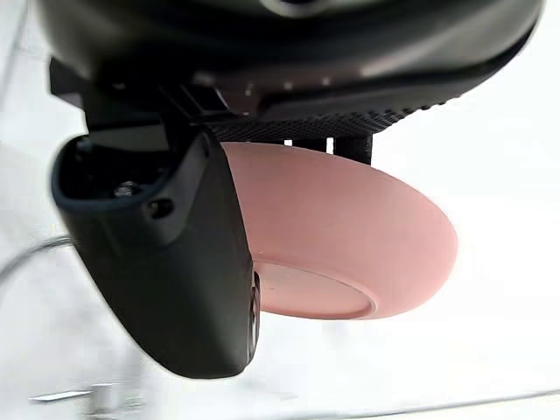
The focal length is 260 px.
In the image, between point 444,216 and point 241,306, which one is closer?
point 241,306

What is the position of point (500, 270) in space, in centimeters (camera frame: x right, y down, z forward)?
(31.5, 8.5, 38.7)

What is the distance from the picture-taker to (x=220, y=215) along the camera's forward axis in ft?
0.20

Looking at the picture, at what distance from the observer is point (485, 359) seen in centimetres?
35.9

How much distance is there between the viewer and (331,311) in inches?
6.81

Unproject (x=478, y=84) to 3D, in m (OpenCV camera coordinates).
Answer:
(0.041, -0.027, 0.056)

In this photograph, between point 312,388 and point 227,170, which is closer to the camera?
point 227,170

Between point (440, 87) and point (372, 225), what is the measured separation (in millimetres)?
49

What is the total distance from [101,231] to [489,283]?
1.585 feet

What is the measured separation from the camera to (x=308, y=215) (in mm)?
90

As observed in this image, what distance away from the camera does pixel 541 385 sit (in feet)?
1.10

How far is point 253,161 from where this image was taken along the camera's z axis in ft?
0.30

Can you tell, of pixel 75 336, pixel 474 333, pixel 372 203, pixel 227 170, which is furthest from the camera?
pixel 75 336

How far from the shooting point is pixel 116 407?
43.3cm

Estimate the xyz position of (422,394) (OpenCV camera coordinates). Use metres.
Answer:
(0.187, 0.248, 0.360)

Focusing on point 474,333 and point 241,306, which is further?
point 474,333

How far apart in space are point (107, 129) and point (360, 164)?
0.07 m

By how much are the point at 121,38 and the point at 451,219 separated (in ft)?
1.56

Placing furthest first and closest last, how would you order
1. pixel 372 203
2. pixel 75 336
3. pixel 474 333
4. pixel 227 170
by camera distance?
pixel 75 336
pixel 474 333
pixel 372 203
pixel 227 170

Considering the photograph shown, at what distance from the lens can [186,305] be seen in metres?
0.06

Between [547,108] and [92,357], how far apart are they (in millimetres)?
892

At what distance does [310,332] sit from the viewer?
1.346 ft

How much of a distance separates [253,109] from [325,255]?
0.177 feet
